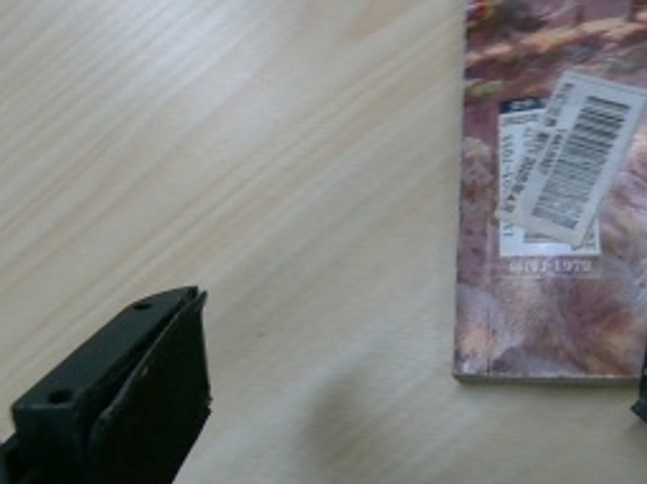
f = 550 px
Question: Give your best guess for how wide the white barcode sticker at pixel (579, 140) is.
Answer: About 2.1 centimeters.

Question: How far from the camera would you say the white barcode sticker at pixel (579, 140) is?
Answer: 12.6 centimeters, roughly.

